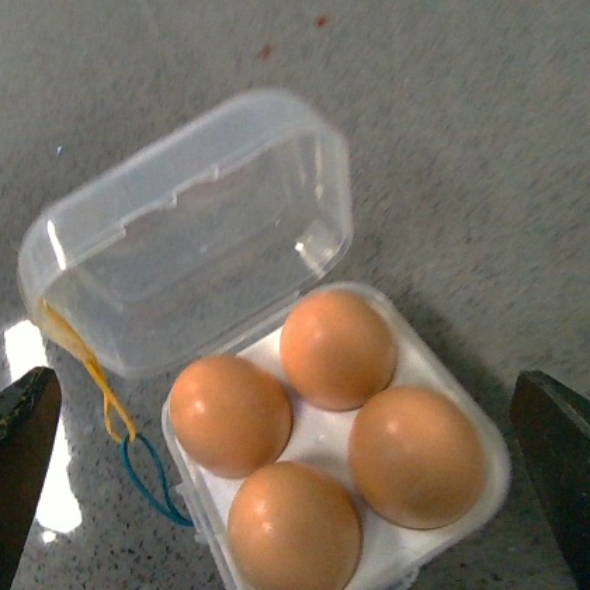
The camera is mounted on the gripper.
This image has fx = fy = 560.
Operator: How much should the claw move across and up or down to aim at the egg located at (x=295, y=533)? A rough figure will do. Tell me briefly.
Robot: Just 11 mm to the right and 80 mm down.
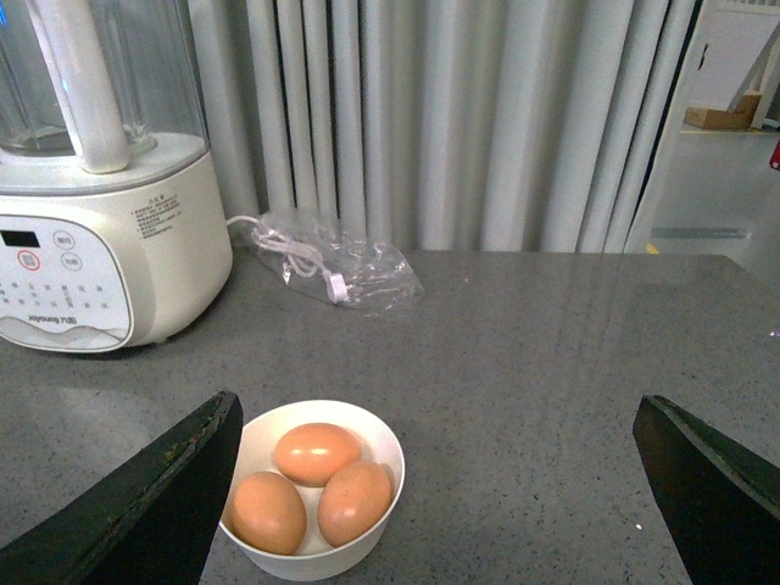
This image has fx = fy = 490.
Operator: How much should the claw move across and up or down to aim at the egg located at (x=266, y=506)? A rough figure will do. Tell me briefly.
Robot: Just 82 mm to the left and 178 mm down.
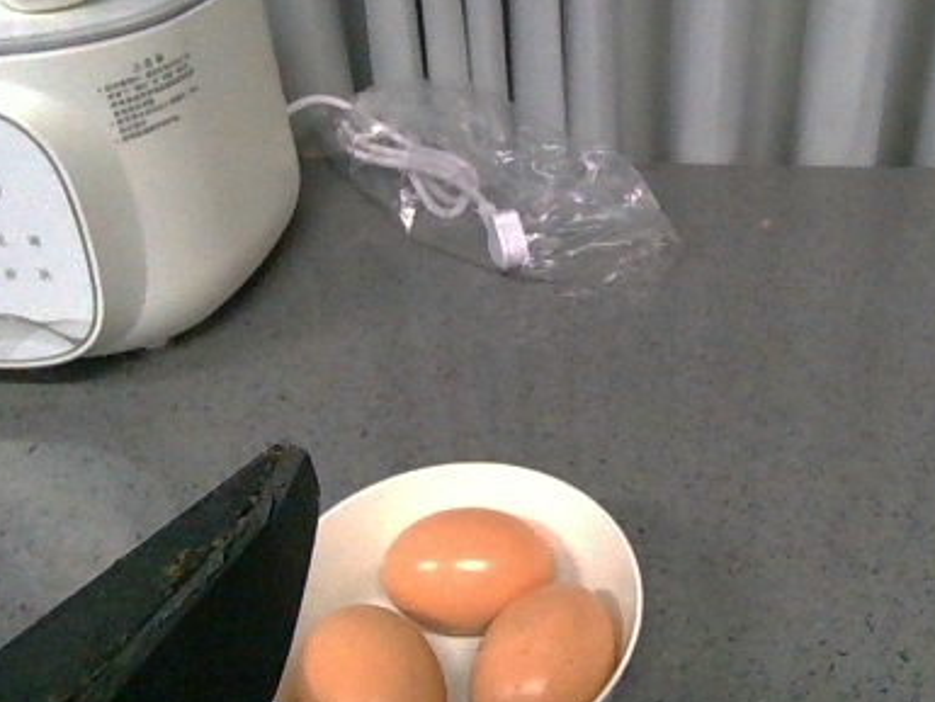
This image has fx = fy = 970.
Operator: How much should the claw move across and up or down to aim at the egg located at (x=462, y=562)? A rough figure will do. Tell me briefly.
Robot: Just 59 mm to the left and 177 mm down.
